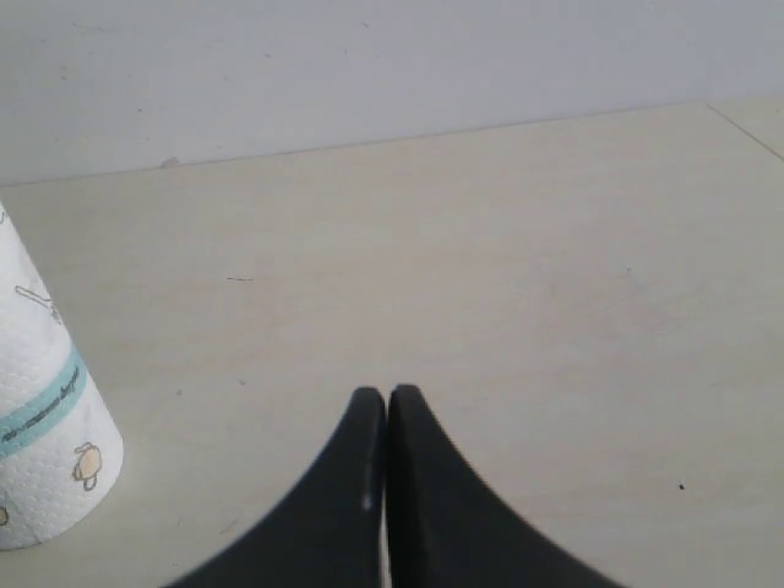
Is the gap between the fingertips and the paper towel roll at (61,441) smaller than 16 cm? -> no
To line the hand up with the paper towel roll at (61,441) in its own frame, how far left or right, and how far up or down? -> 15.7 cm left, 11.0 cm down
